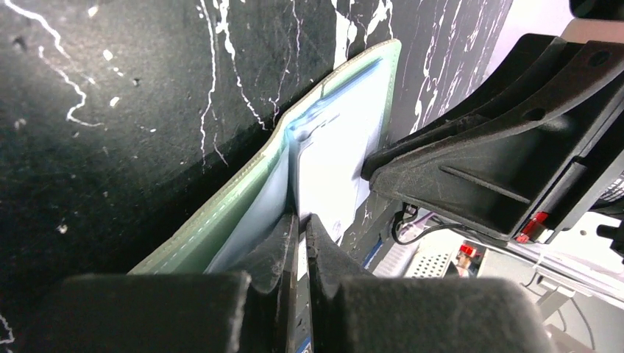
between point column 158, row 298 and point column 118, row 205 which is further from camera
Point column 118, row 205
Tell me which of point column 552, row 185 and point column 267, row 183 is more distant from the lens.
Point column 552, row 185
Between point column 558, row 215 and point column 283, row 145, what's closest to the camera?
Point column 283, row 145
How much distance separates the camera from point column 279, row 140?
4.5 inches
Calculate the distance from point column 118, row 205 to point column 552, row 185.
7.1 inches
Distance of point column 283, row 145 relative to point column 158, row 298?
3.6 inches
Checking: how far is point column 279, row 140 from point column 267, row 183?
0.6 inches
